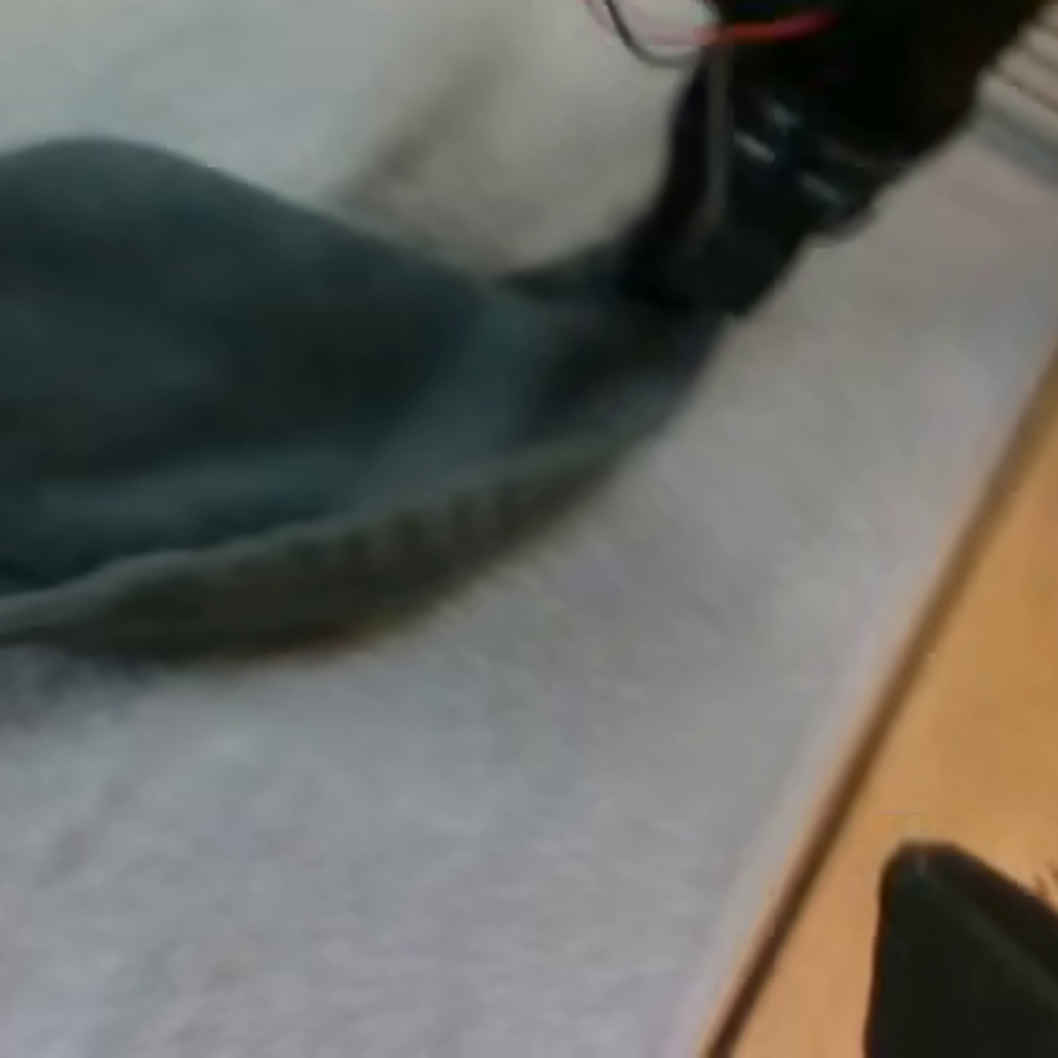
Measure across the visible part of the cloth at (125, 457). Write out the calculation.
Physical size: about 13.3 cm
Edges: (111, 645), (149, 151)
Apparent size = sqrt((149 - 111)^2 + (645 - 151)^2) = 495 px
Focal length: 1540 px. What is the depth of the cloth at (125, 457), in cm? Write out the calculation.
Distance from the camera = focal length * physical size / apparent size = 1540 * 13.3 / 495 = 41.4 cm
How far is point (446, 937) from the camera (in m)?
0.353
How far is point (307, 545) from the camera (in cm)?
38.1
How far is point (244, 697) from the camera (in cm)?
37.0
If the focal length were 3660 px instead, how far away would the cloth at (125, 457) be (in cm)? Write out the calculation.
Distance from the camera = focal length * physical size / apparent size = 3660 * 13.3 / 495 = 98.3 cm
